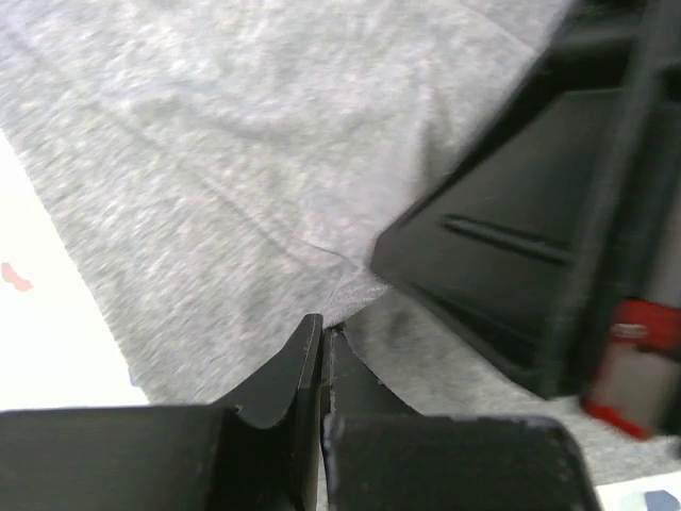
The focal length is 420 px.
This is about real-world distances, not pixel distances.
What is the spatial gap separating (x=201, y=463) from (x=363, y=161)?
14.3 centimetres

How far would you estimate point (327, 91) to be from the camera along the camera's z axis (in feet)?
0.531

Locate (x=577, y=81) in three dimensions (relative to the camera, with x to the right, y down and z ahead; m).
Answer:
(0.045, -0.035, 0.081)

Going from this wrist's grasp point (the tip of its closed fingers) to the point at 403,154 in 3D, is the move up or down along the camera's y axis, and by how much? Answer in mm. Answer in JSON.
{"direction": "up", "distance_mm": 64}

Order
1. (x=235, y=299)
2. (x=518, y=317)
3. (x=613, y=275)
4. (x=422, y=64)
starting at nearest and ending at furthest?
1. (x=613, y=275)
2. (x=518, y=317)
3. (x=422, y=64)
4. (x=235, y=299)

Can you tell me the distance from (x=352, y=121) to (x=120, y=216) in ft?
0.361

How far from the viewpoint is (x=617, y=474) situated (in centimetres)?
17.8

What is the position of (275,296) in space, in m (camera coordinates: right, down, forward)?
(-0.032, 0.016, 0.181)

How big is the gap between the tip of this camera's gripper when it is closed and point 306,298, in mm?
34

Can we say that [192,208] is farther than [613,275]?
Yes

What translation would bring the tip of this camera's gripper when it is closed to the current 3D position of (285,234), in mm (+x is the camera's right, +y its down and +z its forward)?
(-18, -35, 29)

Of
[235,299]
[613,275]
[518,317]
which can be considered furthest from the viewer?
[235,299]

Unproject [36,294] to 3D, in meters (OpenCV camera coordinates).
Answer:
(-0.144, 0.016, 0.190)

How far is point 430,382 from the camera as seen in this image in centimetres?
18.0

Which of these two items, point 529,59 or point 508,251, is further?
point 529,59

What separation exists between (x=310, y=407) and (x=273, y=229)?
0.110m

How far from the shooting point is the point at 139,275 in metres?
0.184

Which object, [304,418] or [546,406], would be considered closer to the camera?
[304,418]

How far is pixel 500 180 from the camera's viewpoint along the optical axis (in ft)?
0.315

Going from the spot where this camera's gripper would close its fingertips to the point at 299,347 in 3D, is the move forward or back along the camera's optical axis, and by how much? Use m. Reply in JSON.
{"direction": "back", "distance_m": 0.037}

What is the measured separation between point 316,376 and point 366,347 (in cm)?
8.8

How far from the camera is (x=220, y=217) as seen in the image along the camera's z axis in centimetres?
17.9

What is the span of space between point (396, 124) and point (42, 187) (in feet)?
0.516

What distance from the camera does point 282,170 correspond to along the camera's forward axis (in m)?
0.175

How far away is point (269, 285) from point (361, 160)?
66 millimetres

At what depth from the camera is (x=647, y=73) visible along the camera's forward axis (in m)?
0.060

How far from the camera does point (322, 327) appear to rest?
0.435ft
